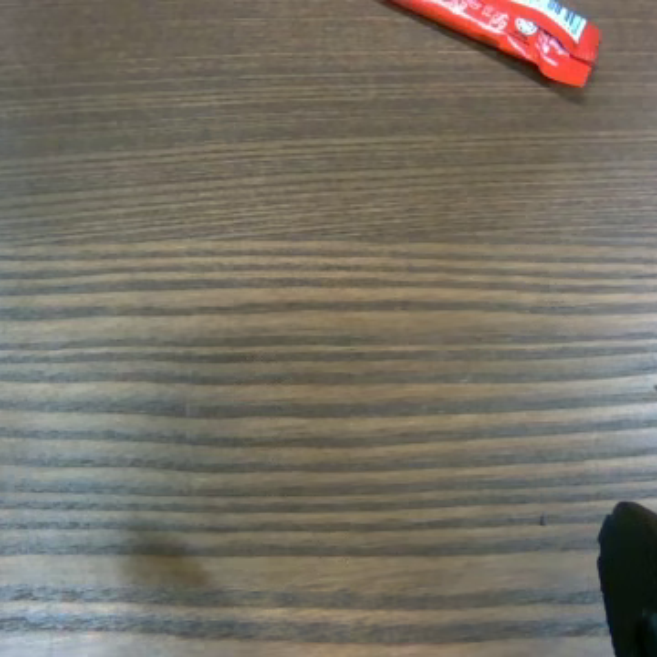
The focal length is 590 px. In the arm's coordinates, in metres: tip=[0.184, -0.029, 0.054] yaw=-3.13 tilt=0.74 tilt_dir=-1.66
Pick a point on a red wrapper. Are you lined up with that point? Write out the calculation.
Red wrapper: at (533, 28)
Going straight down, the gripper lands at: (267, 523)
Offset right in the picture: about 0.089 m
Offset up in the picture: about 0.164 m
Picture right, in the arm's axes = (cos(yaw), sin(yaw)) = (cos(-3.13), sin(-3.13)) = (-1.000, -0.012)
Picture up, in the arm's axes = (-sin(yaw), cos(yaw)) = (0.012, -1.000)
Move = offset right * picture right + offset up * picture up = 0.089 * (-1.000, -0.012) + 0.164 * (0.012, -1.000) = (-0.087, -0.165) m
New position = tip + move = (0.184, -0.029) + (-0.087, -0.165) = (0.097, -0.194) m
Distance to move = sqrt((-0.087)^2 + (-0.165)^2) = 0.187 m
Lined up (within 0.02 m)? 0.187 >= 0.02, so no
